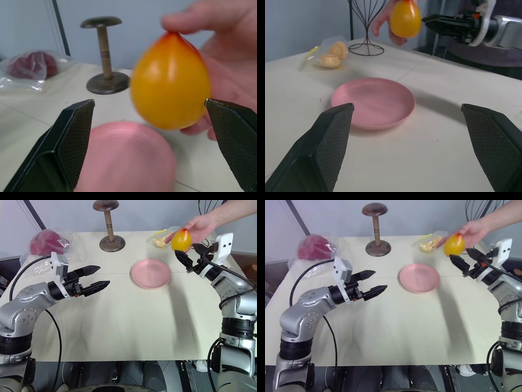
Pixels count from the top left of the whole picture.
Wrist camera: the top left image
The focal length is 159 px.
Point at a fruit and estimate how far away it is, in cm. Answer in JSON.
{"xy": [170, 82], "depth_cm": 10.4}
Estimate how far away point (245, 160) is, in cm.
6.8
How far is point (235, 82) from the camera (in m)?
0.144
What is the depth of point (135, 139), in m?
0.328
